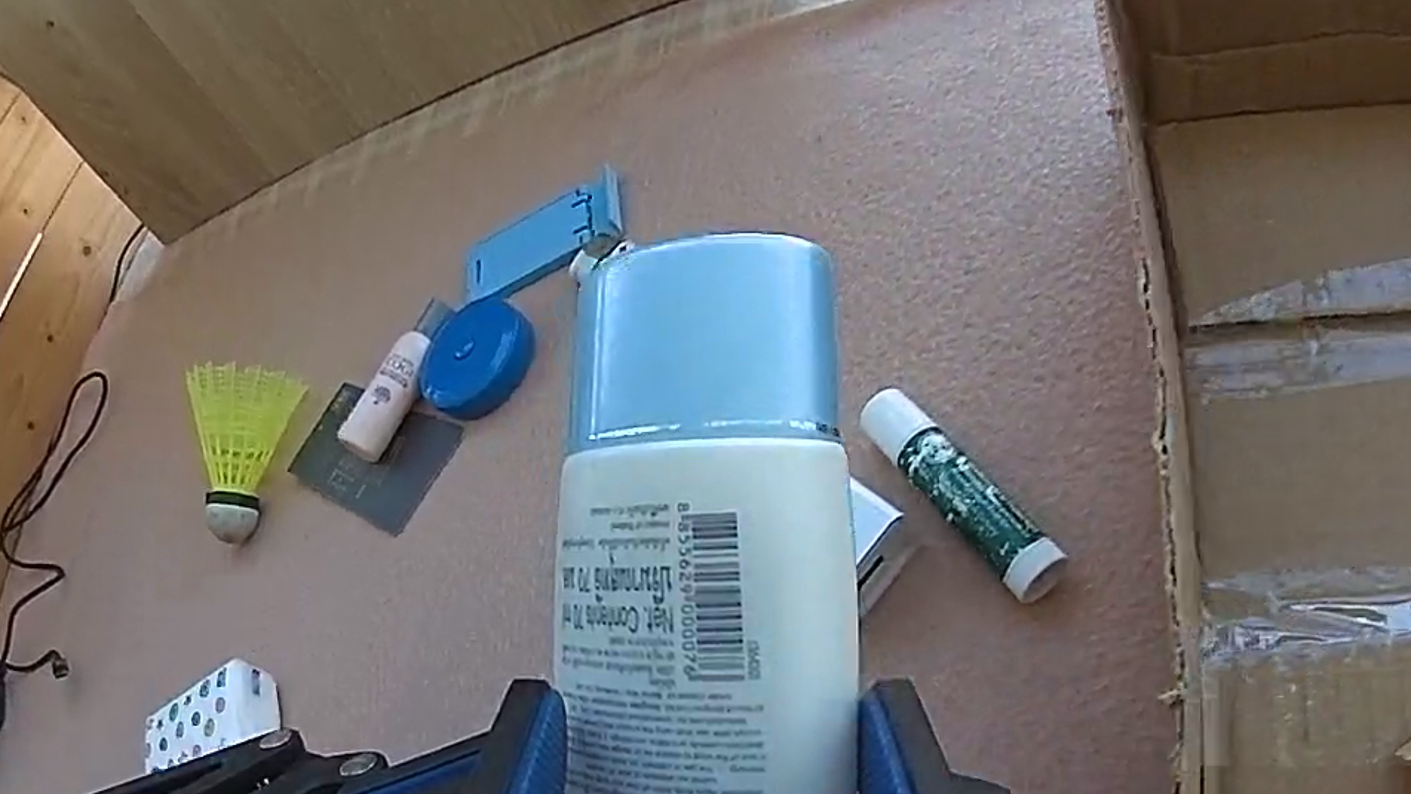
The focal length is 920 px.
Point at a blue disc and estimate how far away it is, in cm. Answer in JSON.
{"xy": [482, 346], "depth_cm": 34.5}
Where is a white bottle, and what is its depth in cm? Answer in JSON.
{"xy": [705, 588], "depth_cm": 11.6}
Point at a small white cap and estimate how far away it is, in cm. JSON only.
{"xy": [895, 413], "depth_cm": 24.4}
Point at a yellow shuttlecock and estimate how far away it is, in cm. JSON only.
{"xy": [244, 407], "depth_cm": 38.2}
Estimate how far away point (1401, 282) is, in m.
0.19
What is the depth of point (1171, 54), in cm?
22.5
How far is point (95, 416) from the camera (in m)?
0.56
